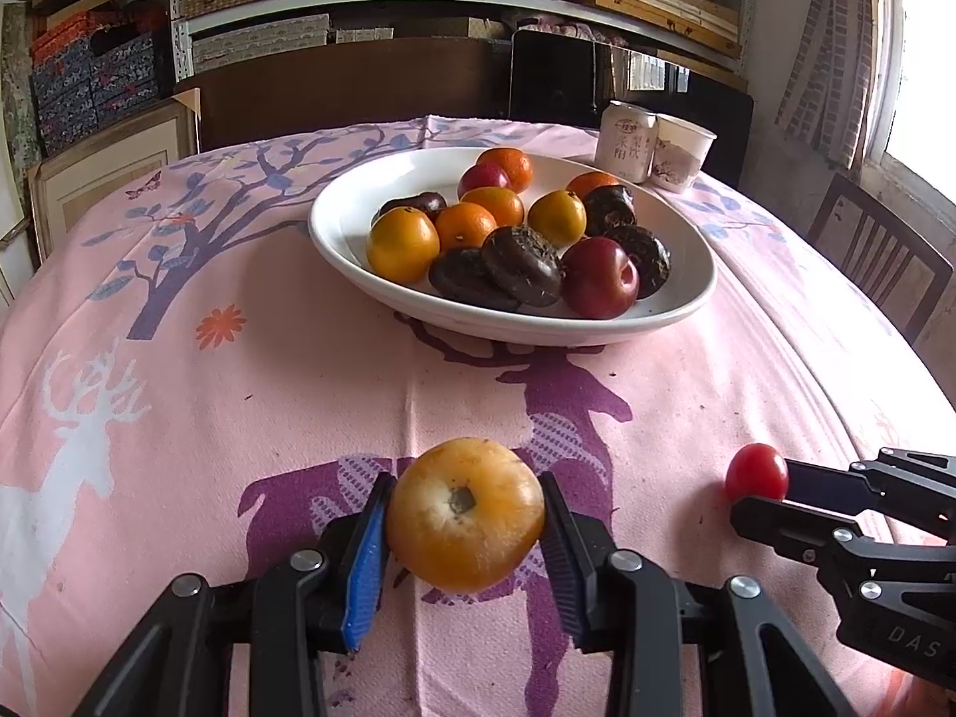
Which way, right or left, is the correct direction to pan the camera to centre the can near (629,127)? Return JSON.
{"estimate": "right"}
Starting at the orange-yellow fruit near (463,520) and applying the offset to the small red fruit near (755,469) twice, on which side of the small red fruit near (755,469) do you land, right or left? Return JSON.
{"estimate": "right"}
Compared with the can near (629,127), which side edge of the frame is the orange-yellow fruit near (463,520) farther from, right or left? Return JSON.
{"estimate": "right"}
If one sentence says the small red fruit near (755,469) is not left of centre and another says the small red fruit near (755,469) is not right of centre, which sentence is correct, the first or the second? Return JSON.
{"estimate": "the first"}
